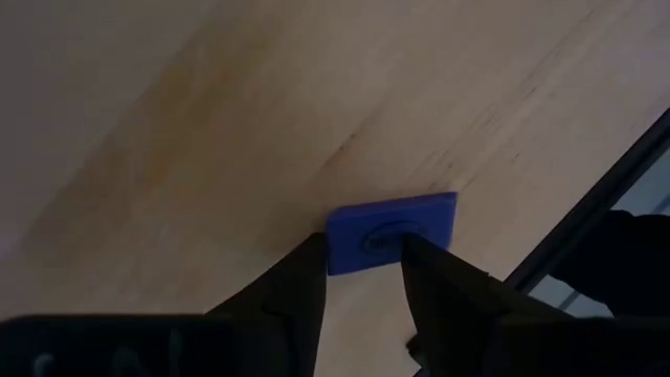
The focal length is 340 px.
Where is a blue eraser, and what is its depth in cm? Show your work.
Location: (366, 226)
Edge pixels: (387, 201), (396, 262)
Apparent span = sqrt((396 - 387)^2 + (262 - 201)^2) = 62 px
Physical span: about 2.0 cm
Depth = focal length * physical span / apparent span = 340 * 2.0 / 62 = 11.0 cm
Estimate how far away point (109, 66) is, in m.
0.071
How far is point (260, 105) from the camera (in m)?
0.084
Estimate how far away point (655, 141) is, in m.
0.143
